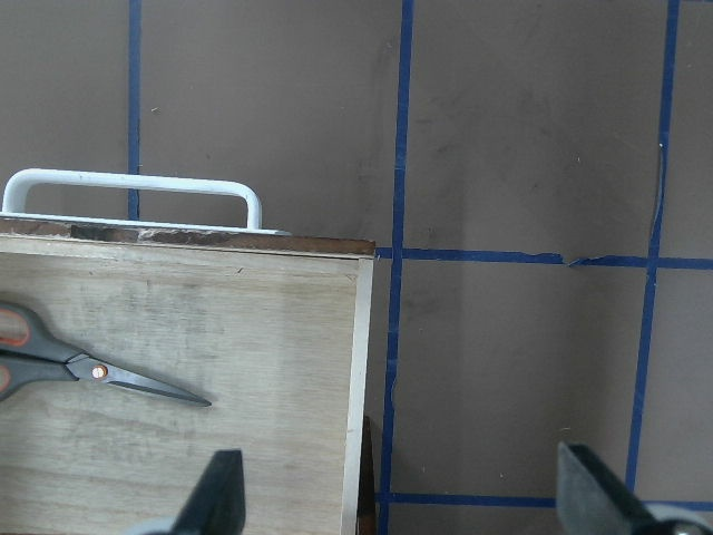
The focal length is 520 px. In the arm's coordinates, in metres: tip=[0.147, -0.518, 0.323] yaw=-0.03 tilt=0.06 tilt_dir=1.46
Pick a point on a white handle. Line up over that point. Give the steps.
White handle: pixel (18, 186)
Going straight down, the gripper lands at: (373, 317)
Error right in the picture ≈ -0.230 m
Error up in the picture ≈ 0.108 m
Picture right, in the arm's axes = (cos(yaw), sin(yaw)) = (cos(-0.03), sin(-0.03)) = (1.000, -0.030)
Picture up, in the arm's axes = (-sin(yaw), cos(yaw)) = (0.030, 1.000)
Move = error right * picture right + error up * picture up = -0.230 * (1.000, -0.030) + 0.108 * (0.030, 1.000) = (-0.227, 0.115) m
New position = tip + move = (0.147, -0.518) + (-0.227, 0.115) = (-0.080, -0.403) m
Distance to move = sqrt((-0.227)^2 + 0.115^2) = 0.254 m
Lined up to begin with (within 0.02 m)? 0.254 >= 0.02, so no
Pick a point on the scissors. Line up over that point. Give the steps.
Scissors: pixel (33, 356)
Going straight down, the gripper lands at: (373, 317)
Error right in the picture ≈ -0.239 m
Error up in the picture ≈ -0.006 m
Picture right, in the arm's axes = (cos(yaw), sin(yaw)) = (cos(-0.03), sin(-0.03)) = (1.000, -0.030)
Picture up, in the arm's axes = (-sin(yaw), cos(yaw)) = (0.030, 1.000)
Move = error right * picture right + error up * picture up = -0.239 * (1.000, -0.030) + (-0.006) * (0.030, 1.000) = (-0.239, 0.001) m
New position = tip + move = (0.147, -0.518) + (-0.239, 0.001) = (-0.092, -0.517) m
Distance to move = sqrt((-0.239)^2 + 0.001^2) = 0.239 m
Lined up to begin with (within 0.02 m)? 0.239 >= 0.02, so no
